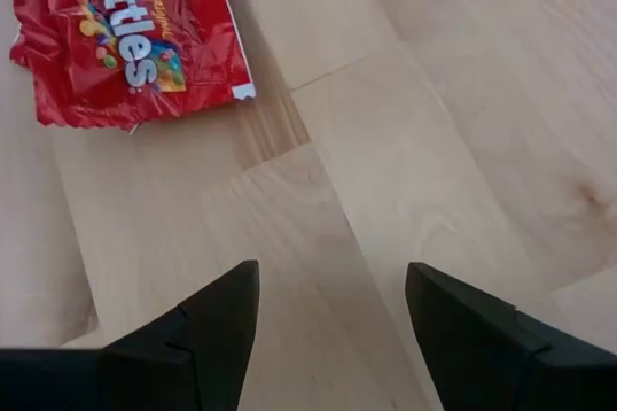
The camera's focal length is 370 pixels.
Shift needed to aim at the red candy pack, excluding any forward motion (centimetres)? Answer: left 6.8, up 5.8
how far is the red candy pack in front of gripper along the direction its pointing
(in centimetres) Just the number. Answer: 3.9
